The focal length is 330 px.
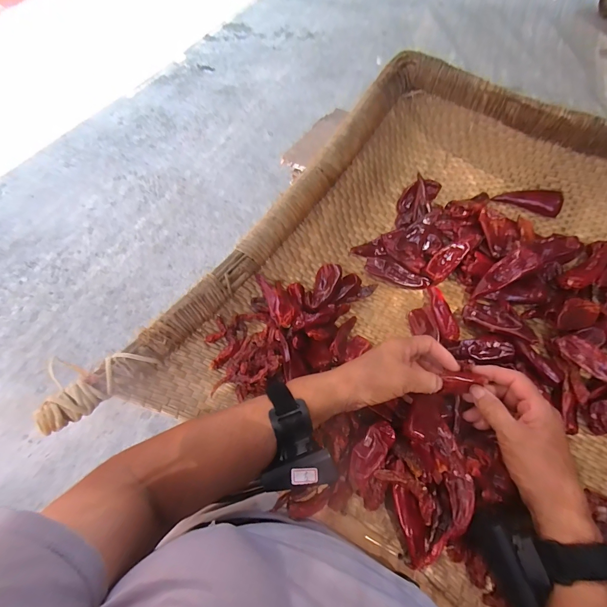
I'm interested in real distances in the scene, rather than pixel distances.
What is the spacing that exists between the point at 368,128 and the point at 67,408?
0.52m

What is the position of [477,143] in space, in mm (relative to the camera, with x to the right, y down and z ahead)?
(274, -253, 524)

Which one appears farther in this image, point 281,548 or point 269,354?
point 269,354

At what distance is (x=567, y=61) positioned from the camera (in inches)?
71.83

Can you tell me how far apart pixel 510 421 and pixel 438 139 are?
1.467ft

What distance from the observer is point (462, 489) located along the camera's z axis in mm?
321

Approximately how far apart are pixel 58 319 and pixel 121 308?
0.16 meters

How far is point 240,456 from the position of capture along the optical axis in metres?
0.30

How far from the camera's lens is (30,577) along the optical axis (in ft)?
0.58

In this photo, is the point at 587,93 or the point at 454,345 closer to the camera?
the point at 454,345

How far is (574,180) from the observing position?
0.48 metres

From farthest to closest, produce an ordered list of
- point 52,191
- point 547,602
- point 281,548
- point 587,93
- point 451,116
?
point 587,93, point 52,191, point 451,116, point 547,602, point 281,548

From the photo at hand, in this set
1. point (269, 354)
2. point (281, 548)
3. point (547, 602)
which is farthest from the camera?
point (269, 354)

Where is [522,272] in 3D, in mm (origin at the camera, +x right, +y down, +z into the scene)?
(286, -41, 434)

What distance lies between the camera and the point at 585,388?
0.38 meters

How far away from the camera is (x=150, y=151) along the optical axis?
1415mm

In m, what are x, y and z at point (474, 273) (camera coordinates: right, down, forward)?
(0.233, -0.040, 0.453)

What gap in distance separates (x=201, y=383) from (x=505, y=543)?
1.092 feet

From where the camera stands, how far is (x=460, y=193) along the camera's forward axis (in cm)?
53.7

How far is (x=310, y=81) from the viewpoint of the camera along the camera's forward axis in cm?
177.5

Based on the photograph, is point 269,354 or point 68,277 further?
point 68,277

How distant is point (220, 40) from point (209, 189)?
1362 millimetres

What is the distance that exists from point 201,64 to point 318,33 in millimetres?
822
